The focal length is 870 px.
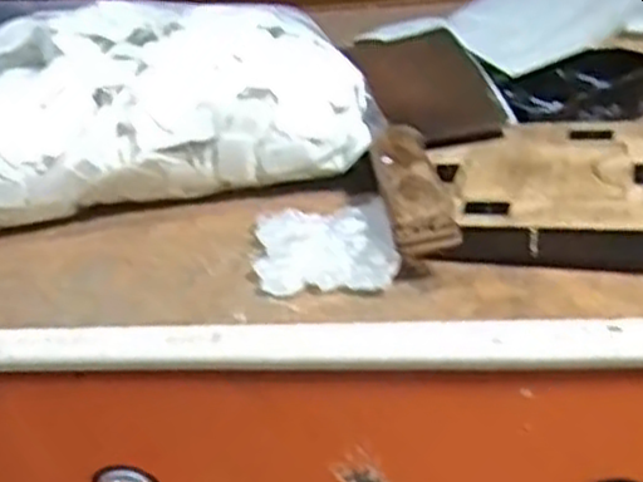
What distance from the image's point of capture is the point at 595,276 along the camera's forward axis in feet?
1.472

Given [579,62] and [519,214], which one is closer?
[519,214]

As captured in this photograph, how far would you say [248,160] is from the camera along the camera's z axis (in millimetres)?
534

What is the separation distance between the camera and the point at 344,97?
1.730 feet

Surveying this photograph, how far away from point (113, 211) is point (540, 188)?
0.259 metres

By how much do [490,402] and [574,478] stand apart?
0.220ft

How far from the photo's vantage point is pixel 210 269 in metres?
0.489

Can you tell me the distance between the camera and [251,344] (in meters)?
0.424

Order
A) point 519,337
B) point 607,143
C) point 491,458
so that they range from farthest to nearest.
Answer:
point 607,143, point 491,458, point 519,337

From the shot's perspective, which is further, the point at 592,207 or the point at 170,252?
the point at 170,252

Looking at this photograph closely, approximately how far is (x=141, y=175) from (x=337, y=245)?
0.137 metres

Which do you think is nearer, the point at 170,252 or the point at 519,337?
the point at 519,337

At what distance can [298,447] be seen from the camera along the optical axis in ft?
1.498

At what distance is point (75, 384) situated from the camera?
44.7 cm

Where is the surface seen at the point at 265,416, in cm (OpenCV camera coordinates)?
(-2.9, 9.0, 44.9)

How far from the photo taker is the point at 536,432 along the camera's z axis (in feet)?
1.418

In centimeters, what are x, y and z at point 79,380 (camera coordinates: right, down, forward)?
(-12.5, 7.2, 44.6)

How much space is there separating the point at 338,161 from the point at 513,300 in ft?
0.497

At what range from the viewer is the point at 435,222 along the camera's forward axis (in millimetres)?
437

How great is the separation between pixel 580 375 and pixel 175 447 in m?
0.215

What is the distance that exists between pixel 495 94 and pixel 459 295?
16.8cm

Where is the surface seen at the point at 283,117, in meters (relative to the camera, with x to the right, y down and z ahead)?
(-0.023, -0.075, 0.529)

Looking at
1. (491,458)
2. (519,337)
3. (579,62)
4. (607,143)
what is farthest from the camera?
(579,62)
